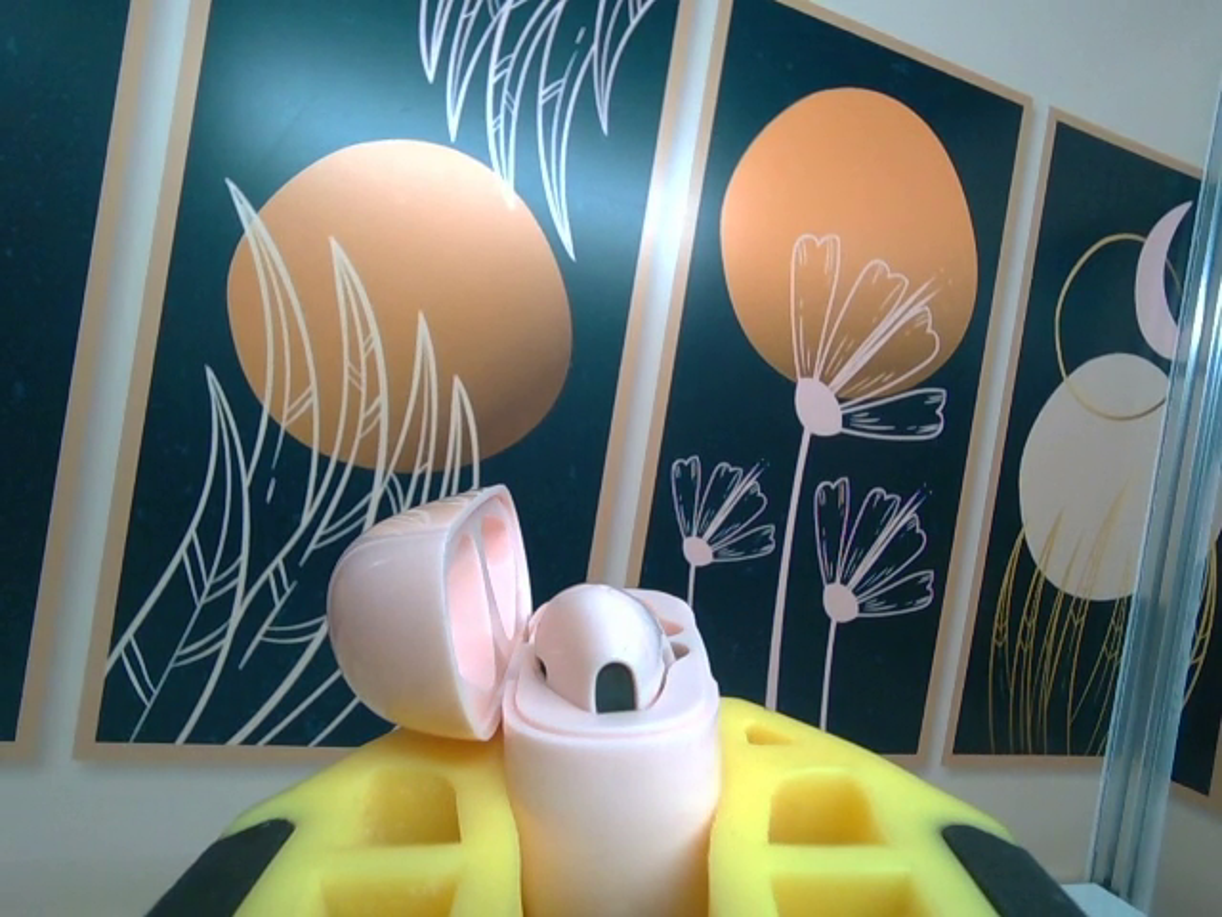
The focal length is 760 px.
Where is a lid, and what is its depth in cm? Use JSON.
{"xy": [430, 610], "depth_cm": 6.7}
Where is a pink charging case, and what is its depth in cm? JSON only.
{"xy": [611, 795], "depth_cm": 6.2}
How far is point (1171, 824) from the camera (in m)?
0.75
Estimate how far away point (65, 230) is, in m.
0.45
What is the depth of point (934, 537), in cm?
69.0
